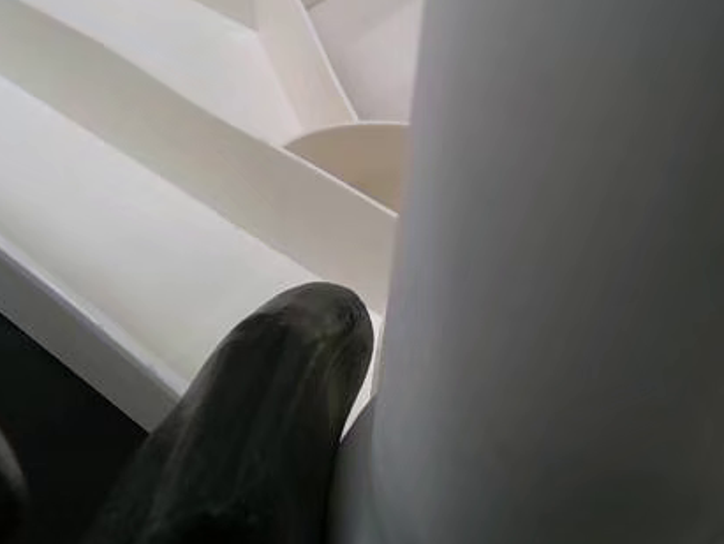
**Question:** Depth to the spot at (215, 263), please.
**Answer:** 16.8cm.

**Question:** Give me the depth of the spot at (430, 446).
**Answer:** The depth is 5.9cm.

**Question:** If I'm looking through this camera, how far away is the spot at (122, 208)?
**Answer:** About 17.8cm.

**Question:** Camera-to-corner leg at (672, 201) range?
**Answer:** About 4.3cm.

